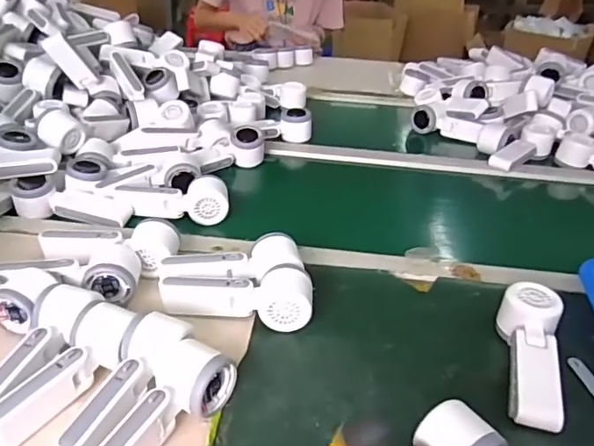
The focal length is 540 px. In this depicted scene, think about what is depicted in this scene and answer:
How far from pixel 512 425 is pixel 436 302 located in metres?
0.187

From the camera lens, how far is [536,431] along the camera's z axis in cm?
50.2

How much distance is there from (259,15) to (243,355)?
143.3 cm

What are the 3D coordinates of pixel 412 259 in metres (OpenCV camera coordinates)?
(0.152, 0.048, 0.721)

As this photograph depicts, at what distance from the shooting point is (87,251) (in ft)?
2.096

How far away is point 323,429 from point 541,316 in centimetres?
26.6

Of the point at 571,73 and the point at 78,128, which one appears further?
the point at 571,73

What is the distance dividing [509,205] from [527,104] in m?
0.207

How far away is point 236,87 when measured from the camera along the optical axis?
113.9cm

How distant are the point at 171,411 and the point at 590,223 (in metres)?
0.945

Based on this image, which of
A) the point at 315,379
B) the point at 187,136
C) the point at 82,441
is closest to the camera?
the point at 82,441

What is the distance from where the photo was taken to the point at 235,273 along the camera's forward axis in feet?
2.091

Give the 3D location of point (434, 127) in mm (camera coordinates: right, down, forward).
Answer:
(279, -193, 1119)

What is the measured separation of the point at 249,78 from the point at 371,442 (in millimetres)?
923

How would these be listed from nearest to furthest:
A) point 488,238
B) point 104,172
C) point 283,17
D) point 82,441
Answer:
1. point 82,441
2. point 104,172
3. point 488,238
4. point 283,17

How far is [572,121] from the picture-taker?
3.637 feet

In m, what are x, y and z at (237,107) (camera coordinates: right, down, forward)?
(-0.120, -0.231, 1.091)

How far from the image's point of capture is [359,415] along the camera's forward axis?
0.503 metres

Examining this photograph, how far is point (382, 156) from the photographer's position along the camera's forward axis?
1016mm

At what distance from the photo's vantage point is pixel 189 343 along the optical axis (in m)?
0.506

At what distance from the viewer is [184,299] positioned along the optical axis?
0.605m

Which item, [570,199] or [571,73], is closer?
[570,199]

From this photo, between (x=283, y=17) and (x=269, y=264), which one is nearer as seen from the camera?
(x=269, y=264)
